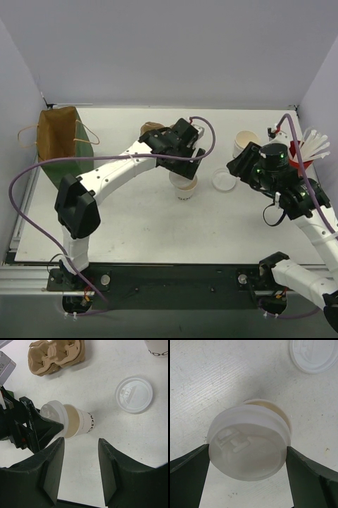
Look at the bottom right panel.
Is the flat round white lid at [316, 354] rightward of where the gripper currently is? Yes
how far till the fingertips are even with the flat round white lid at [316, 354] About 0.181 meters.
